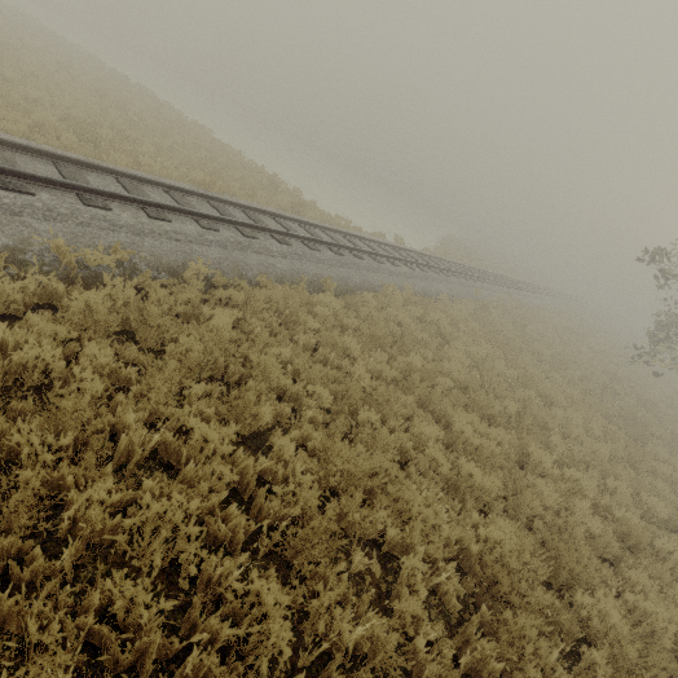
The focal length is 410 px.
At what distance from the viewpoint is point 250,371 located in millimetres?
6323

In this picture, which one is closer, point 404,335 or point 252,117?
point 404,335

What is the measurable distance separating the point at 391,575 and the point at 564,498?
15.1 ft

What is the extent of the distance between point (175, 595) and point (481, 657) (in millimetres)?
3044

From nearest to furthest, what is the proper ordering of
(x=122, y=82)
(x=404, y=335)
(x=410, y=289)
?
1. (x=404, y=335)
2. (x=410, y=289)
3. (x=122, y=82)

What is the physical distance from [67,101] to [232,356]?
14070 mm

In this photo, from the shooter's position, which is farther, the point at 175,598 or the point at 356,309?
the point at 356,309

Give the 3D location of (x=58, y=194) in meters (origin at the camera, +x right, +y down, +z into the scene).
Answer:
(-5.04, -2.61, 7.20)

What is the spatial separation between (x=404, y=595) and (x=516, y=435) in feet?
19.8

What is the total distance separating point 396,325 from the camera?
37.2ft

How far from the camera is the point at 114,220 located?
24.7ft

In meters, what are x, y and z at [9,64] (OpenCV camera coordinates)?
(-11.67, -9.76, 13.88)

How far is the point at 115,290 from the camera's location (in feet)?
19.7

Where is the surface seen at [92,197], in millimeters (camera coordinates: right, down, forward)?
(-4691, -2712, 7642)

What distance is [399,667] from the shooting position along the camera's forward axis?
4102 mm

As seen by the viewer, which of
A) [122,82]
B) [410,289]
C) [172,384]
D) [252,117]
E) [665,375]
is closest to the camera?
[172,384]

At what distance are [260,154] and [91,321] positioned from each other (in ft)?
112

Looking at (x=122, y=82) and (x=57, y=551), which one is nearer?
(x=57, y=551)

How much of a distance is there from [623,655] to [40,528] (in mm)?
6070

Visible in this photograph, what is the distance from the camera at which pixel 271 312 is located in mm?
8037

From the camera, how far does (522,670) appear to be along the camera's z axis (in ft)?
14.2
